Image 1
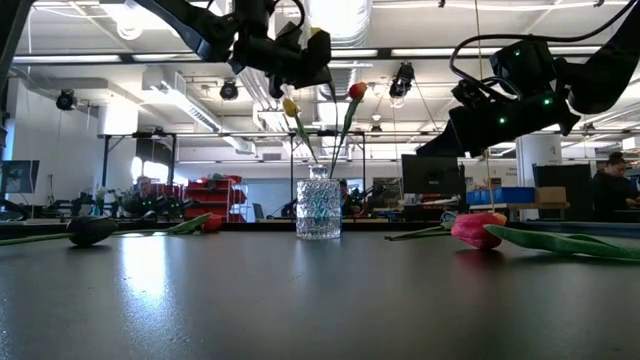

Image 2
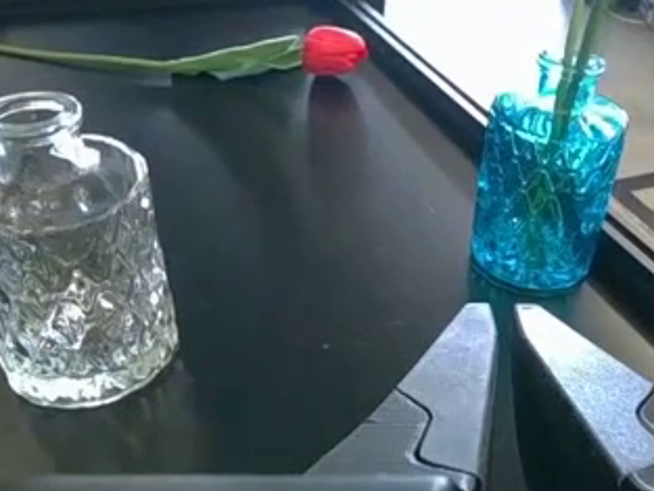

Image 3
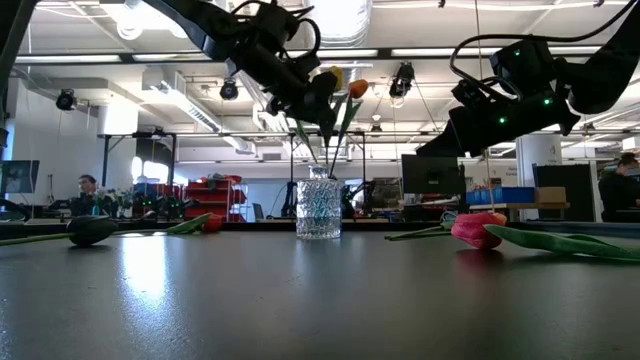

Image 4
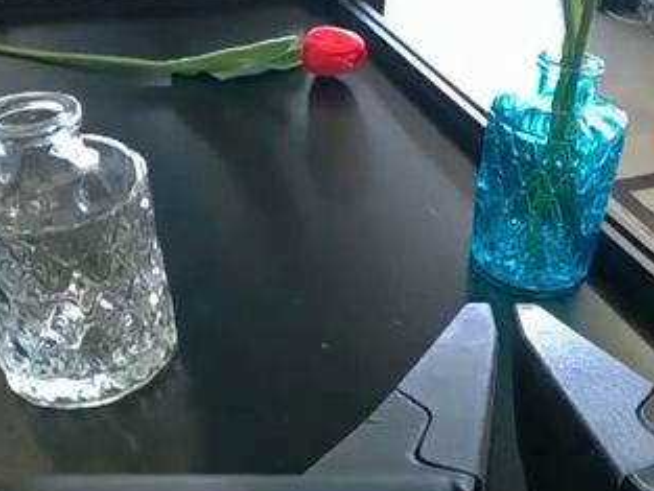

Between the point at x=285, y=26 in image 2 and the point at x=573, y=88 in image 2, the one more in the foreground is the point at x=573, y=88 in image 2.
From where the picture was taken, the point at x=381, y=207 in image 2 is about 37.9 centimeters away.
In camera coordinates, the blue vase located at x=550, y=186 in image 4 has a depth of 28.6 centimeters.
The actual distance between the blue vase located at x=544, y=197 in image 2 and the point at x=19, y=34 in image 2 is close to 45.5 centimeters.
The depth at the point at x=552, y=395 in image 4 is 7.6 centimeters.
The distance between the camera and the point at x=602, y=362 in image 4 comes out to 7.8 centimeters.
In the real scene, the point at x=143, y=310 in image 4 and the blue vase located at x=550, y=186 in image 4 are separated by 17.1 centimeters, point to point.
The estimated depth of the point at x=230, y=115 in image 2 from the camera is 46.4 centimeters.
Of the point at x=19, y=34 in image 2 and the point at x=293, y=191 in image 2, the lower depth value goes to the point at x=293, y=191 in image 2.
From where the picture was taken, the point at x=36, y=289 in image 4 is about 24.0 centimeters away.
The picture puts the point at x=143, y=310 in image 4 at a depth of 26.4 centimeters.
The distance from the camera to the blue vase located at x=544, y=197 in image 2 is 29.0 centimeters.
